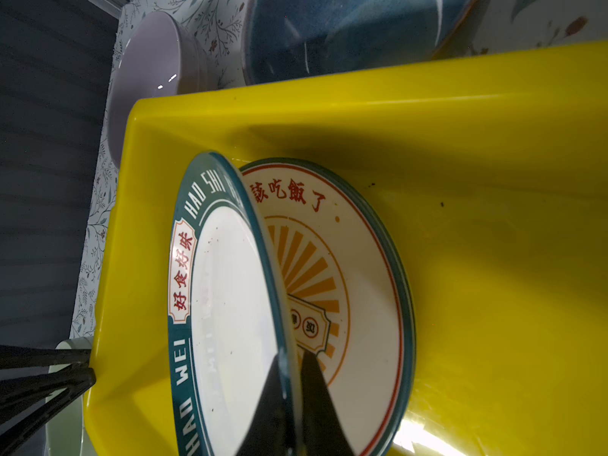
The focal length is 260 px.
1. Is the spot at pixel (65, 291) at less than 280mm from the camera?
No.
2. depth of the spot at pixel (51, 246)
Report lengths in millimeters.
504mm.
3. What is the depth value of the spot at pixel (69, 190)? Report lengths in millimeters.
505mm.
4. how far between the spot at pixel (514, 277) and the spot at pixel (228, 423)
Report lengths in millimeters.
179mm.
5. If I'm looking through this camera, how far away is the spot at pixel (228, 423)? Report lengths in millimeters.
158mm.
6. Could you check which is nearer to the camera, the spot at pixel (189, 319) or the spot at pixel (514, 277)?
The spot at pixel (514, 277).
